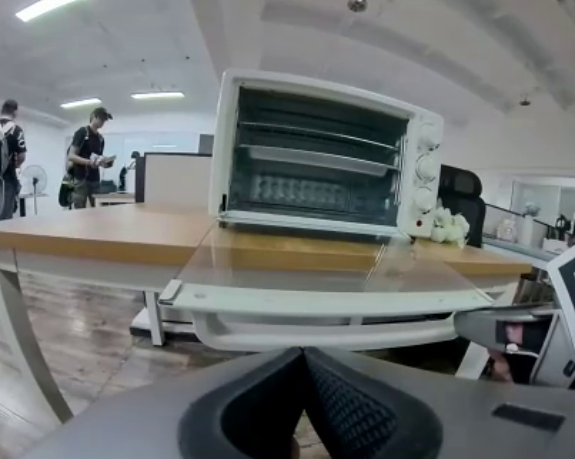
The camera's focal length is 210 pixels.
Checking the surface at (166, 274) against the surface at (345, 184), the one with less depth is the surface at (166, 274).
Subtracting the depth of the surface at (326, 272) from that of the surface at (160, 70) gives 350.6 centimeters.
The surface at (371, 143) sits 36.2 centimeters from the camera.
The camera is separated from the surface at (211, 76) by 402.7 centimeters.
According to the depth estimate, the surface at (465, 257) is 33.3 centimeters from the camera.
